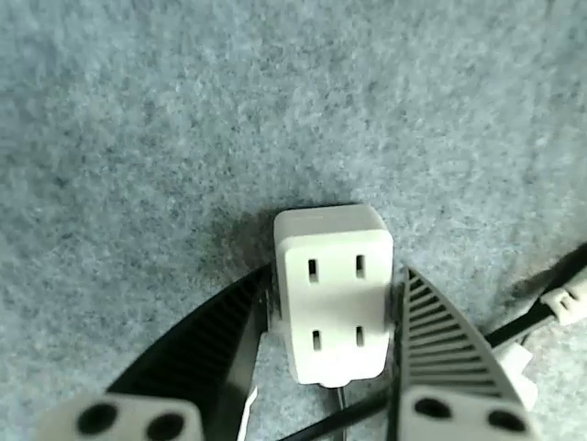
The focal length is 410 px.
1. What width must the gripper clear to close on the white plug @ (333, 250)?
About 2.8 centimetres across.
